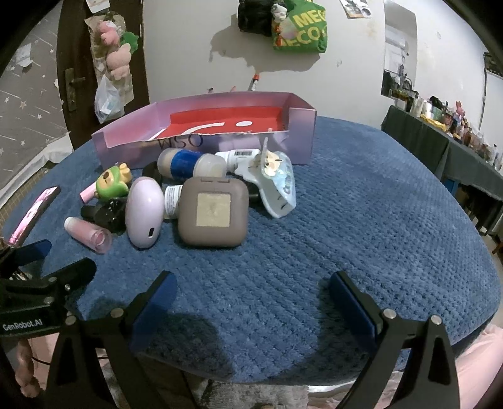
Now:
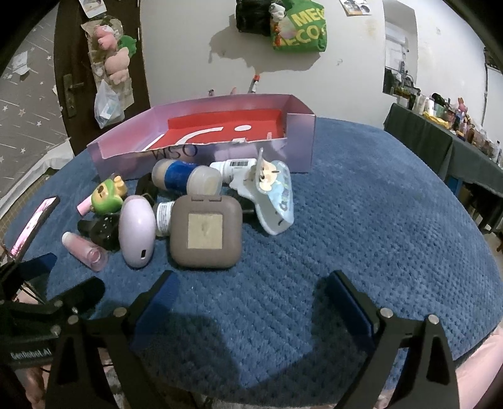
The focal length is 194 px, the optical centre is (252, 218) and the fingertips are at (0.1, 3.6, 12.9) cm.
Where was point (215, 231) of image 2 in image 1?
[223, 210]
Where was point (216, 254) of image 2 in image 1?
[223, 232]
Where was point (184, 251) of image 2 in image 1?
[192, 229]
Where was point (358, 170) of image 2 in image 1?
[355, 164]
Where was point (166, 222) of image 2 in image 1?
[174, 204]
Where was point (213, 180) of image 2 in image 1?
[219, 167]
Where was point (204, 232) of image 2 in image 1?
[212, 211]
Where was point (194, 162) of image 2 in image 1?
[200, 151]
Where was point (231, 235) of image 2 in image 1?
[238, 215]
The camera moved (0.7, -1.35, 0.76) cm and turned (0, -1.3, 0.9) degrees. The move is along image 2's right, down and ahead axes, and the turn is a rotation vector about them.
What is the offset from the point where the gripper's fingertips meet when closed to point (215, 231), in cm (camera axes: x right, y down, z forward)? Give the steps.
Match in image 1: (223, 210)
Lens distortion: small
Without the rotation = (223, 210) rotated by (0, 1.3, -0.9) degrees = (227, 210)
Parallax in y = 210 - 231 = -21 px
Pixels from centre = 210 - 218 = -8 px
Depth = (focal length · move down - pixels from centre · move ahead) / parallax = (194 · (-1.35) - (-8) · 0.76) / (-21) = (-261.9 - (-6.08)) / (-21) = -255.82 / (-21) = 12.2 cm
Right of the camera = (x - centre x) · depth / focal length = (215 - 252) · 12.2 / 194 = -2.3 cm
Down from the camera = (y - centre y) · depth / focal length = (231 - 218) · 12.2 / 194 = 0.8 cm
Offset = (right, down, depth) - fingertips = (-2.3, 0.8, 12.2) - (0.1, 3.6, 12.9) = (-2.4, -2.8, -0.7) cm
Would closing now pinch that exact spot? no
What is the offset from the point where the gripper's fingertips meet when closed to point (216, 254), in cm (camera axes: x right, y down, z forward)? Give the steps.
Match in image 1: (223, 232)
Lens distortion: small
Without the rotation = (223, 232) rotated by (0, 1.3, -0.9) degrees = (228, 232)
Parallax in y = 232 - 254 = -22 px
Pixels from centre = 232 - 218 = 14 px
Depth = (focal length · move down - pixels from centre · move ahead) / parallax = (194 · (-1.35) - 14 · 0.76) / (-22) = (-261.9 - 10.64) / (-22) = -272.54 / (-22) = 12.4 cm
Right of the camera = (x - centre x) · depth / focal length = (216 - 252) · 12.4 / 194 = -2.3 cm
Down from the camera = (y - centre y) · depth / focal length = (254 - 218) · 12.4 / 194 = 2.3 cm
Offset = (right, down, depth) - fingertips = (-2.3, 2.3, 12.4) - (0.1, 3.6, 12.9) = (-2.4, -1.3, -0.5) cm
Would closing now pinch that exact spot? maybe
